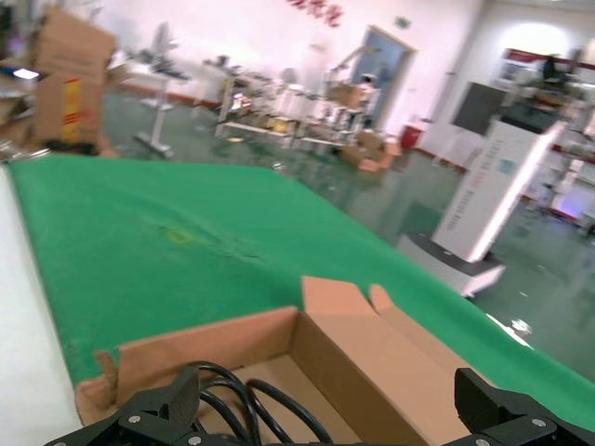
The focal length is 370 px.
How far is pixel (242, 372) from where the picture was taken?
0.34 metres
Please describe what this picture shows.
The picture shows an open cardboard box containing black cables on a green-covered table, with a blurred workshop of equipment, boxes and a tall white machine in the background.
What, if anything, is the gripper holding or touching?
Nothing appears to be held
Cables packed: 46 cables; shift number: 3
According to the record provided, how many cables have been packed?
The record states that 46 cables have been packed.
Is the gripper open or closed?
Open
